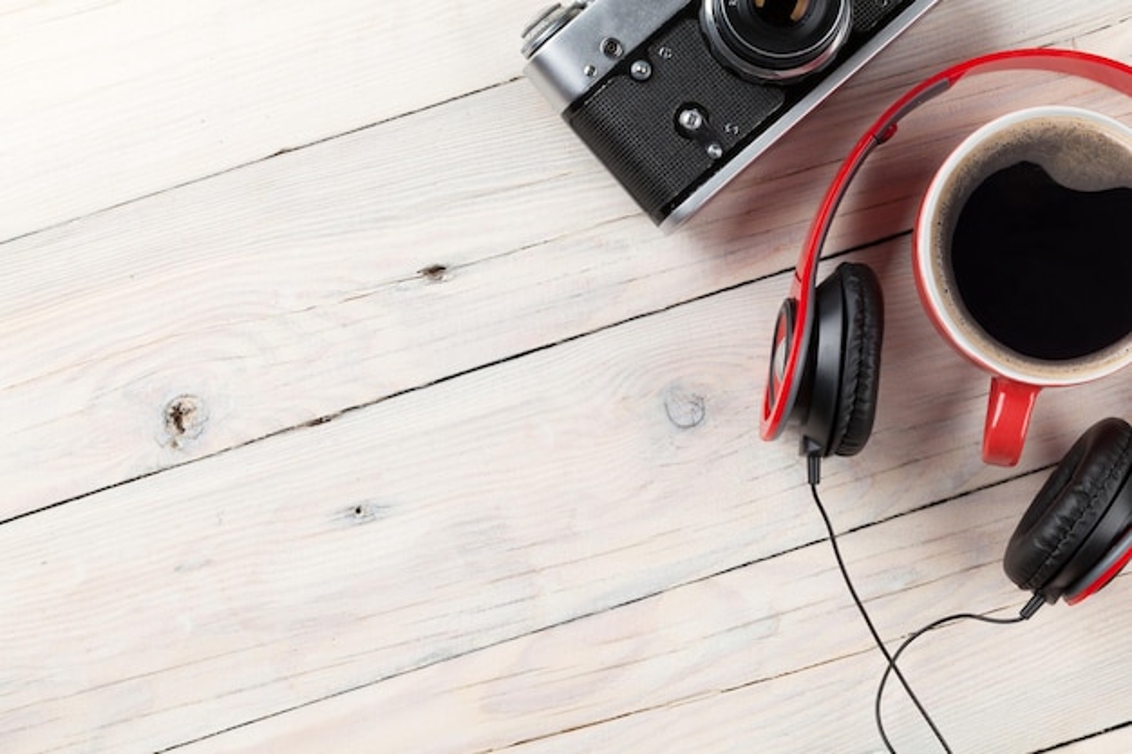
the black ear cup at 843,364 span: 7 centimeters
the mug handle depth value: 65 centimeters
camera depth of the black ear cup at 843,364: 63 centimeters
distance from the black ear cup at 843,364 to the mug handle at 1008,420: 7 centimeters
